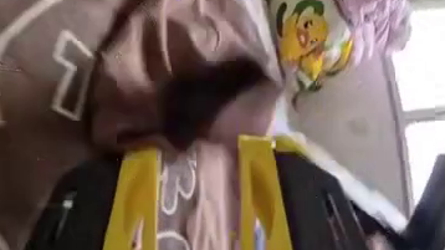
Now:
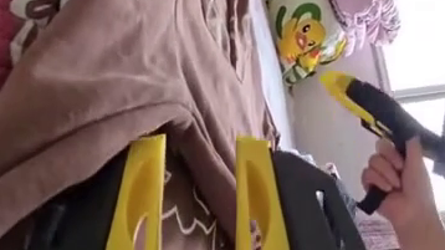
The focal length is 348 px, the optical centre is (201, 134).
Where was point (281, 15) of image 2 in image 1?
[282, 12]
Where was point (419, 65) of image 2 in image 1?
[434, 82]
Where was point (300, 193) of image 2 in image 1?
on the gripper
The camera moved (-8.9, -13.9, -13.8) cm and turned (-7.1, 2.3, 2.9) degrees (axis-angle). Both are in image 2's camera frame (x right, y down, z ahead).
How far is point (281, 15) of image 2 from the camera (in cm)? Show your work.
In image 1: (282, 12)
Lens distortion: too large to triangulate
Depth ≈ 124.4 cm
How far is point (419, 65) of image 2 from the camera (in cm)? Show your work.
In image 1: (434, 82)
Lens distortion: too large to triangulate
Depth ≈ 171.7 cm
